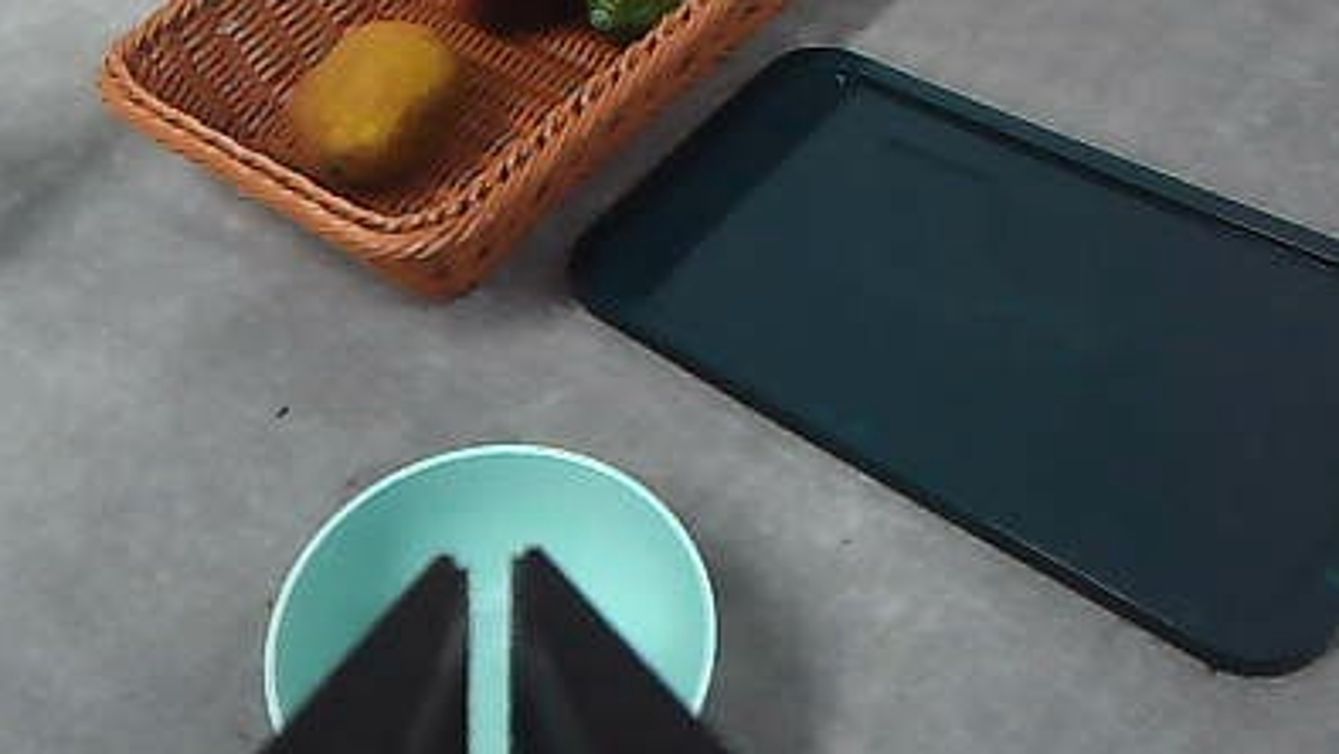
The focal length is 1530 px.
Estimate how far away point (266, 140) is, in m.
0.626
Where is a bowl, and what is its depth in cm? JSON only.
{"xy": [644, 599], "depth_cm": 43.3}
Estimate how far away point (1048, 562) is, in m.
0.445
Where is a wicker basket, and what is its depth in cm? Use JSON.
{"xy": [259, 93], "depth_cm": 63.7}
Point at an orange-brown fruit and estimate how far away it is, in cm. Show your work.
Pixel: (378, 100)
Edges: (327, 53), (430, 156)
Size in the image = √((430 - 327)² + (156 - 53)²) = 146 px
Real size ≈ 5.5 cm
Distance from the camera = focal length · real size / size in the image = 1530 · 5.5 / 146 = 57.6 cm
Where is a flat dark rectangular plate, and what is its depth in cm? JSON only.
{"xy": [1051, 348], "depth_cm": 49.8}
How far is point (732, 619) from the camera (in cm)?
45.4
